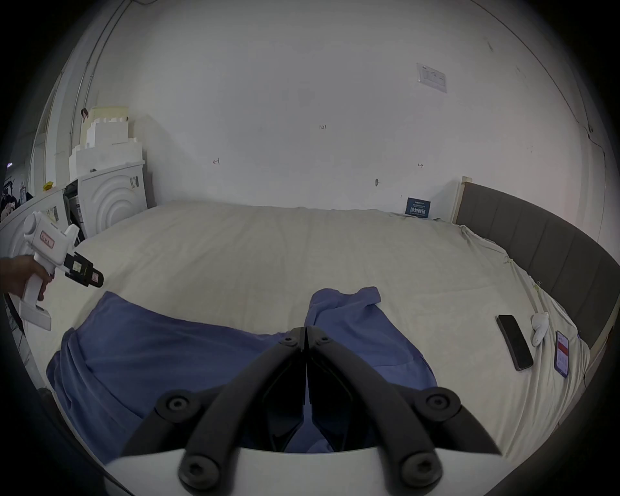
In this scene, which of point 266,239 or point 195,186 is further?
point 195,186

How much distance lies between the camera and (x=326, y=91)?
0.77 metres

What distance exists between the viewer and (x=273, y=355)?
7.3cm

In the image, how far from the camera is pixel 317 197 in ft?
3.44

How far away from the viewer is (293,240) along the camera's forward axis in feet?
1.89

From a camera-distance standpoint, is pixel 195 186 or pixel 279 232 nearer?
pixel 279 232

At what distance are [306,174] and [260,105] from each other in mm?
509

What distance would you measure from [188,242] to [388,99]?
1.21 meters

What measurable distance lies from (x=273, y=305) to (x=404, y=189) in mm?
1042

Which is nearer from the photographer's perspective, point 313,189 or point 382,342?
point 382,342

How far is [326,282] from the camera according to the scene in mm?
393

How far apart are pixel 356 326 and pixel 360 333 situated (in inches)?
0.56

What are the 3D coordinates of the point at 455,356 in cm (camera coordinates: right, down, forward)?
(25.3, 18.7, 21.5)

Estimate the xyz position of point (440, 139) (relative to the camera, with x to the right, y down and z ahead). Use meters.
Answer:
(0.816, -0.684, 0.826)

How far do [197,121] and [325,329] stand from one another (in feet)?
4.36

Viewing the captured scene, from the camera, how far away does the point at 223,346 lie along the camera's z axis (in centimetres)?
23.0

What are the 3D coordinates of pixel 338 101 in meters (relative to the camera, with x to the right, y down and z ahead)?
(0.158, -0.814, 0.796)

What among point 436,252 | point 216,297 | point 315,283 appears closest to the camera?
point 216,297

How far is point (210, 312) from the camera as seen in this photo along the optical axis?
0.941 feet

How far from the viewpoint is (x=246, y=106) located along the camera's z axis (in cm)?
81.7

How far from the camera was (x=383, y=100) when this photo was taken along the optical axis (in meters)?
0.77

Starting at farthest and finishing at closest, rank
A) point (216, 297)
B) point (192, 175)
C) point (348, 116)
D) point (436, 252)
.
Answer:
point (192, 175) → point (348, 116) → point (436, 252) → point (216, 297)

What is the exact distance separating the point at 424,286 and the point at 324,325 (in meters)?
0.28
